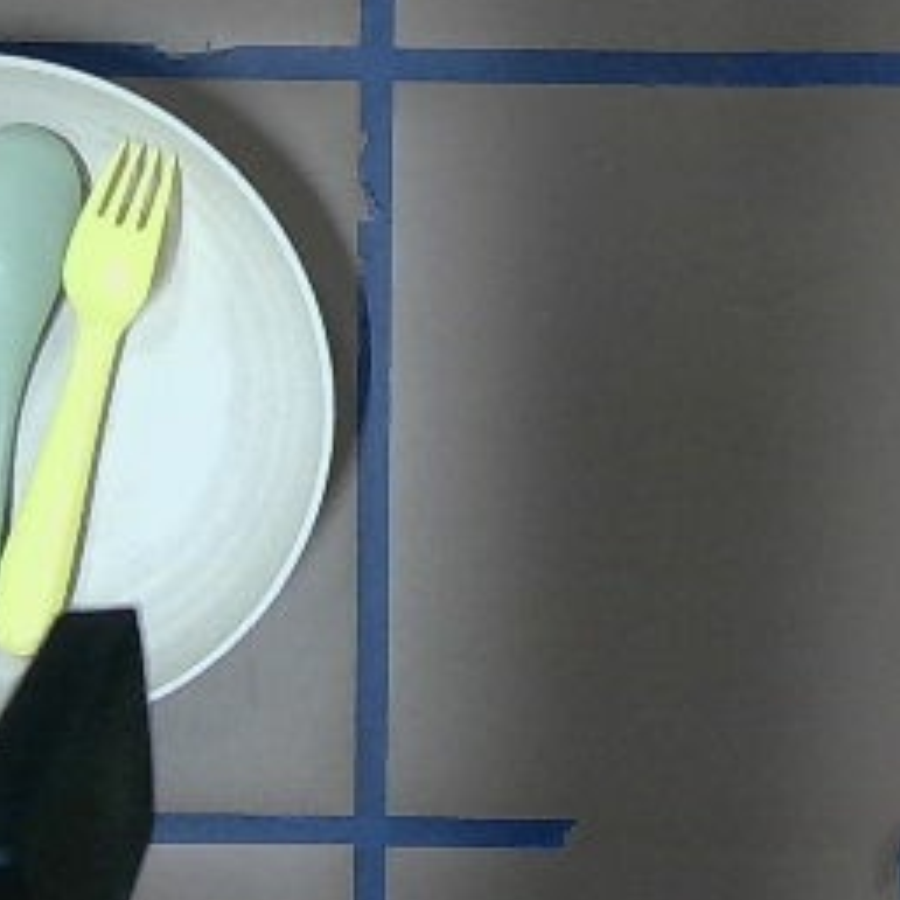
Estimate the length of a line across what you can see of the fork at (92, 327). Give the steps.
Physical size ≈ 15.6 cm
Edge pixels: (7, 648), (142, 144)
Apparent size = √((142 − 7)² + (648 − 144)²) = 522 px
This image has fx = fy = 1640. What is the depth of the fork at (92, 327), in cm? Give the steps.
Depth = focal length × physical size / apparent size = 1640 × 15.6 / 522 = 49.0 cm
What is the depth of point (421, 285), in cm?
48.3
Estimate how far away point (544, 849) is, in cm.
50.8
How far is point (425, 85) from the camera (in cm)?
47.3
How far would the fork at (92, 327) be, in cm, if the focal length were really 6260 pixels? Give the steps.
Depth = focal length × physical size / apparent size = 6260 × 15.6 / 522 = 187.1 cm
